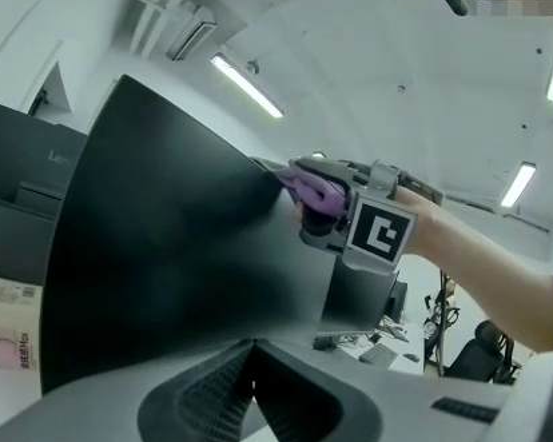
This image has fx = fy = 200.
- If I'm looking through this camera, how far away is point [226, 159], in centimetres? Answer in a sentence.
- Relative to the camera, point [226, 159] sits at a depth of 23.5 cm.
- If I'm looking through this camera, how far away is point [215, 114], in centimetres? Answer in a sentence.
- Relative to the camera, point [215, 114] sits at a depth of 290.7 cm.
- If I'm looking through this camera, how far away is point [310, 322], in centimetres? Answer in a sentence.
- Relative to the camera, point [310, 322] sits at a depth of 45.9 cm.
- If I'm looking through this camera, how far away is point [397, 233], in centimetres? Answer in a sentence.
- Relative to the camera, point [397, 233] sits at a depth of 16.2 cm.
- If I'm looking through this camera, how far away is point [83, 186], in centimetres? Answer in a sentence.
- Relative to the camera, point [83, 186] sits at a depth of 11.7 cm.
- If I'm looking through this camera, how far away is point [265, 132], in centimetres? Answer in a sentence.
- Relative to the camera, point [265, 132] sits at a depth of 368.5 cm.
